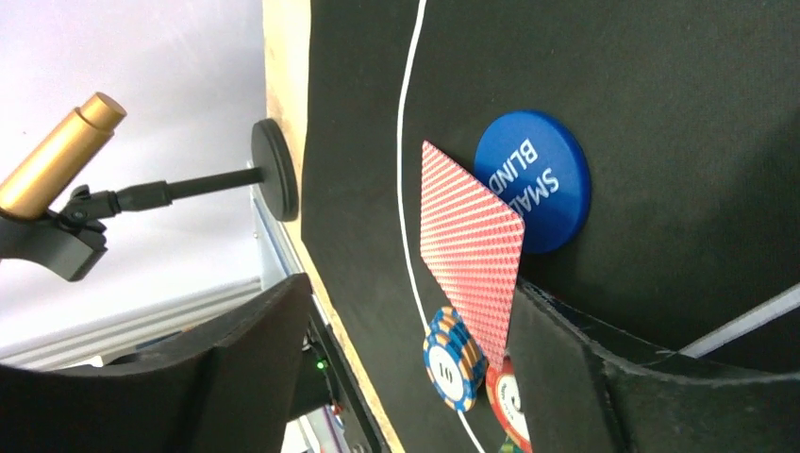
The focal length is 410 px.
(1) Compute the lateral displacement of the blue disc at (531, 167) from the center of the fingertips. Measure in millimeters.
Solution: Right 43mm.
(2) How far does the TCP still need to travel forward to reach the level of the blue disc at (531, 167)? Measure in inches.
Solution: 1.0in.
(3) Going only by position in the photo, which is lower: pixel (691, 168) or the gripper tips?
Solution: The gripper tips.
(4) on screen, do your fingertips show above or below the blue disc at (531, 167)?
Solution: Below.
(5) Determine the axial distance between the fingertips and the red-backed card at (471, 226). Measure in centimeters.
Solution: 2.5cm.
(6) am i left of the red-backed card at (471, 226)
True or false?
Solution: True.
